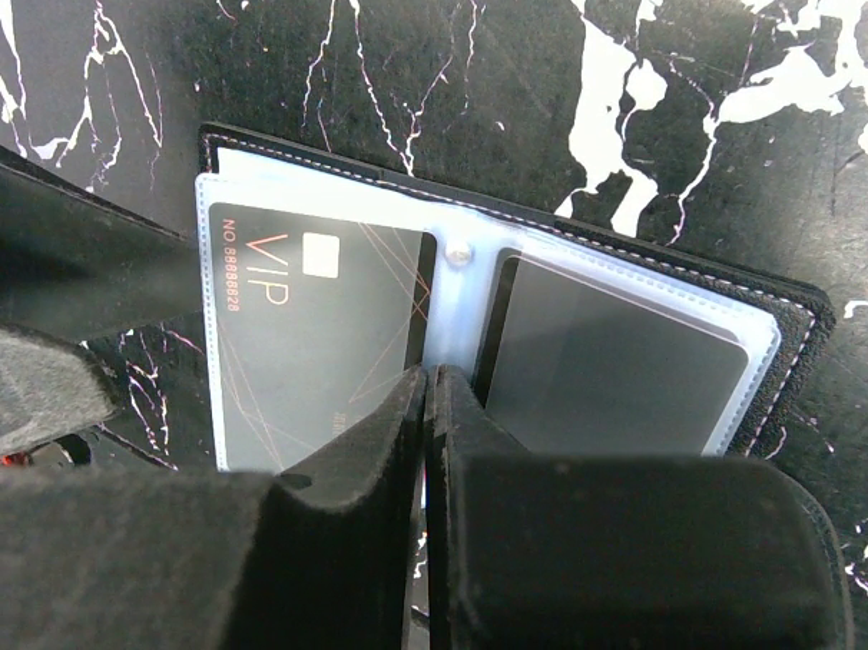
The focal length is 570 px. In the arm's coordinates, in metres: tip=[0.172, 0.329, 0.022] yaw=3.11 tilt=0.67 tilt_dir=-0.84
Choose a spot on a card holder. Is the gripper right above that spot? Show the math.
Card holder: pixel (705, 345)
Spot straight below the gripper: (428, 375)
Error right in the image ~ 0.064 m
Error up in the image ~ 0.022 m
Image right, in the arm's axes = (cos(yaw), sin(yaw)) = (cos(3.11), sin(3.11)) = (-1.000, 0.032)
Image up, in the arm's axes = (-sin(yaw), cos(yaw)) = (-0.032, -1.000)
Move = error right * image right + error up * image up = 0.064 * (-1.000, 0.032) + 0.022 * (-0.032, -1.000) = (-0.065, -0.020) m
New position = tip + move = (0.172, 0.329) + (-0.065, -0.020) = (0.107, 0.309) m
Distance to move = sqrt((-0.065)**2 + (-0.020)**2) = 0.068 m
Lined up (within 0.02 m)? 0.068 >= 0.02, so no
